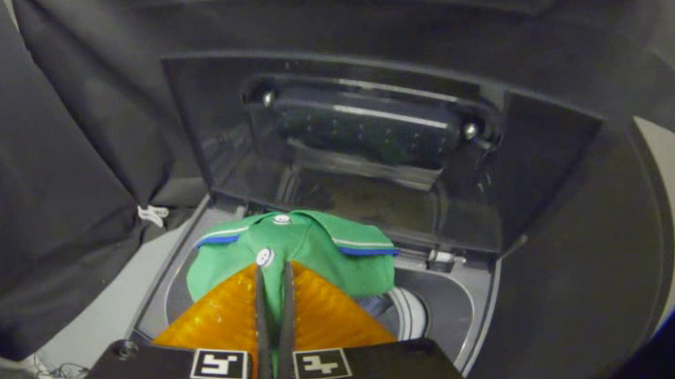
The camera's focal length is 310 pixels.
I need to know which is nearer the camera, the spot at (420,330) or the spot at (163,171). the spot at (420,330)
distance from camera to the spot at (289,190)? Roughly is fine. 13 inches
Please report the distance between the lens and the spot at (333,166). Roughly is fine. 11 inches
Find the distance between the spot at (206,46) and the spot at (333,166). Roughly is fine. 17 inches
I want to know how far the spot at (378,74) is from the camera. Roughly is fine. 7 inches
